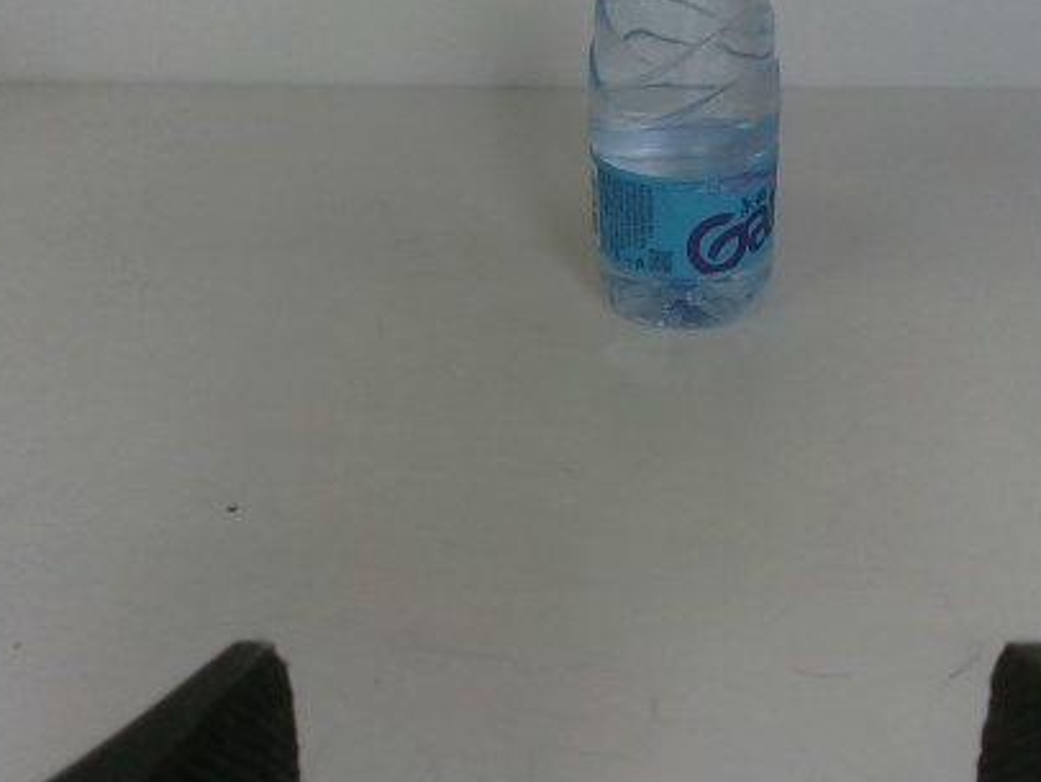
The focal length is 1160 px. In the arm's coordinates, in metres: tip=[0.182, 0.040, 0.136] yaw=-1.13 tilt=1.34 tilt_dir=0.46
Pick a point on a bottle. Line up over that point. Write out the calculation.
Bottle: at (685, 65)
Where the gripper would land: below the image
Gap right in the image ≈ 0.024 m
Gap up in the image ≈ 0.295 m
Image right, in the arm's axes = (cos(yaw), sin(yaw)) = (cos(-1.13), sin(-1.13)) = (0.427, -0.904)
Image up, in the arm's axes = (-sin(yaw), cos(yaw)) = (0.904, 0.427)
Move = gap right × image right + gap up × image up = 0.024 × (0.427, -0.904) + 0.295 × (0.904, 0.427) = (0.277, 0.104) m
New position = tip + move = (0.182, 0.040) + (0.277, 0.104) = (0.459, 0.144) m
Distance to move = √(0.277² + 0.104²) = 0.296 m
Lined up before moving (within 0.02 m)? 0.296 ≥ 0.02, so no
